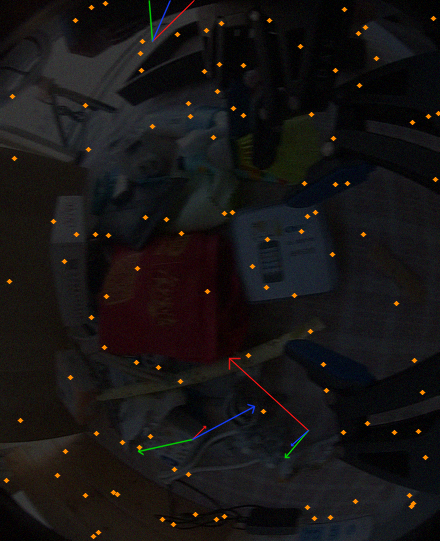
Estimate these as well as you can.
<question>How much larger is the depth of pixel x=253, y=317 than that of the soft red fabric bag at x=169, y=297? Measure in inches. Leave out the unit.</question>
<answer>1.5</answer>
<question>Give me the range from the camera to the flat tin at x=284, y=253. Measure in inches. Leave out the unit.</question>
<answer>4.8</answer>
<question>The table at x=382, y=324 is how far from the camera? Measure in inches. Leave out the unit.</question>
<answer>4.6</answer>
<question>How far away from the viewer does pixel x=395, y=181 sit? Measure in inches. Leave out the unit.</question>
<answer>4.6</answer>
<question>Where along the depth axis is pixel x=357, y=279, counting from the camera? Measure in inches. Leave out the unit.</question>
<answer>5.0</answer>
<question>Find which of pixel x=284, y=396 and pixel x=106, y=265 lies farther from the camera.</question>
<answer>pixel x=106, y=265</answer>
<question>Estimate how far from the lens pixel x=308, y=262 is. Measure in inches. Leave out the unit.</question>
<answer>4.6</answer>
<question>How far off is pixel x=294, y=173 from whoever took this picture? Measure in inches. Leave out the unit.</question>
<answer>5.1</answer>
